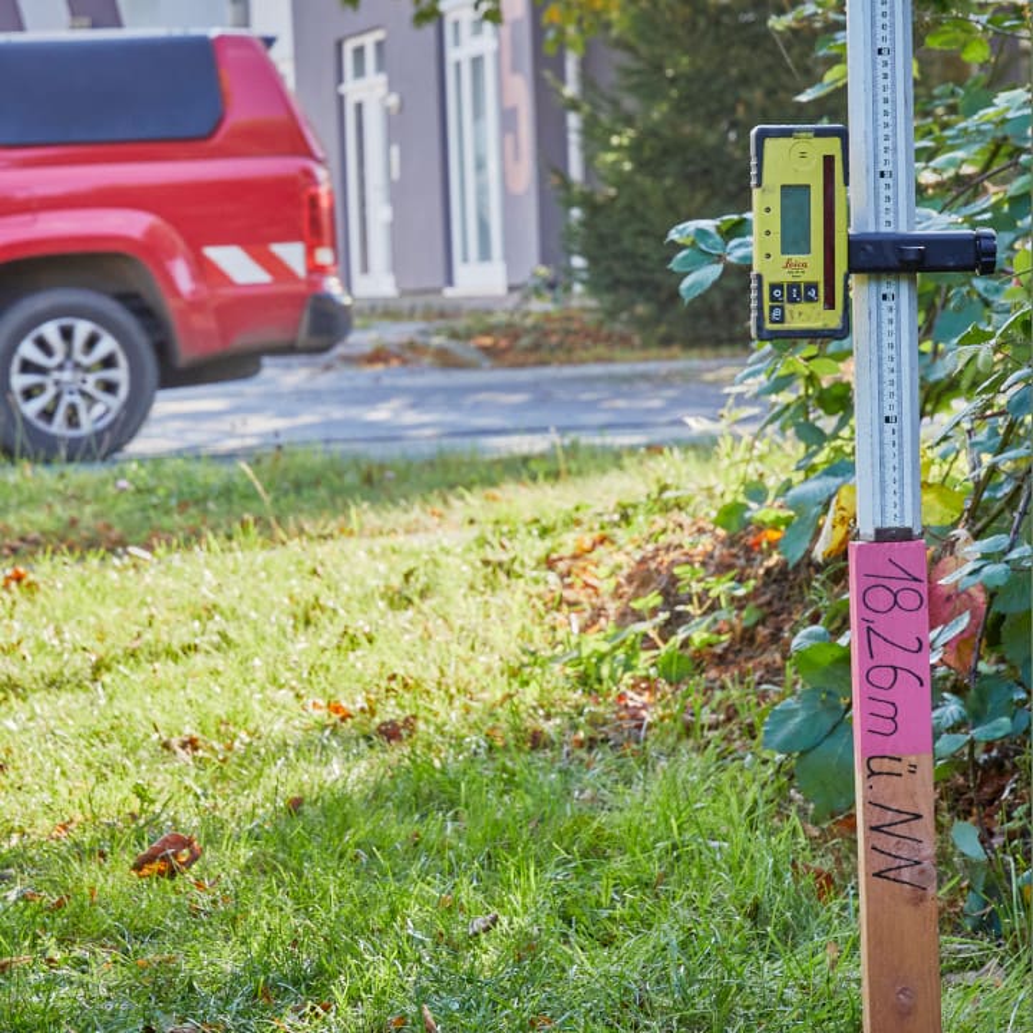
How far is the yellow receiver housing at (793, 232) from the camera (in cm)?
368.6
